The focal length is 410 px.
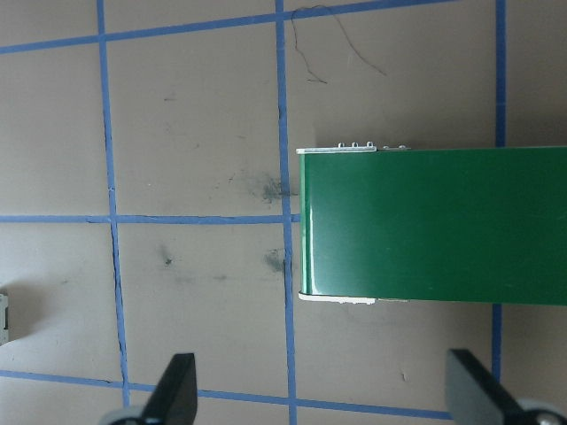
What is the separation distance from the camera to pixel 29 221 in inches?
23.25

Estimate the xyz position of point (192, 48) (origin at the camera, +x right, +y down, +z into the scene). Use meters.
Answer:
(-0.120, -0.203, 0.514)

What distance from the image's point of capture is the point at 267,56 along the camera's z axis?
0.494 metres

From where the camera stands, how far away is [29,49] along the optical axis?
56.4 centimetres

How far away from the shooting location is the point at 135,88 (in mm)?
535

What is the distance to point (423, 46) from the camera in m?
0.456

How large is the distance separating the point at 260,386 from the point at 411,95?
0.410 metres

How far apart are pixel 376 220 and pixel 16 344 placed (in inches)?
22.58

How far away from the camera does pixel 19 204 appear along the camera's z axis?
1.941 feet

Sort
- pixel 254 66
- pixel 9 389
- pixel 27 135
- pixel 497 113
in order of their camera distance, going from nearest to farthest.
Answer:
pixel 497 113
pixel 254 66
pixel 27 135
pixel 9 389

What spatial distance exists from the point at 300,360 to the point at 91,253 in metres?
0.324

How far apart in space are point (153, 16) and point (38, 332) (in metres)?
0.481

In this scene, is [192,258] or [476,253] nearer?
[476,253]

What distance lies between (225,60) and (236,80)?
0.028 metres

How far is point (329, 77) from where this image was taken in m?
0.481

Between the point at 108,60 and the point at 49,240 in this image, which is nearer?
the point at 108,60

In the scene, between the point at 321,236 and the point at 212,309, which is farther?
the point at 212,309

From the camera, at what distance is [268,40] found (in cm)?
49.2

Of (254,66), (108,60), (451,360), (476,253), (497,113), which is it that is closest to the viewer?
(451,360)

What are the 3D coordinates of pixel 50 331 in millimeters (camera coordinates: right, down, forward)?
(-351, 179, 601)

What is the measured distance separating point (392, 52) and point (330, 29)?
0.076m

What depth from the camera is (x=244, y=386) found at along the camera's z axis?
1.779ft

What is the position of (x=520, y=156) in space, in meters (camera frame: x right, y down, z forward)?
(0.218, -0.051, 0.384)
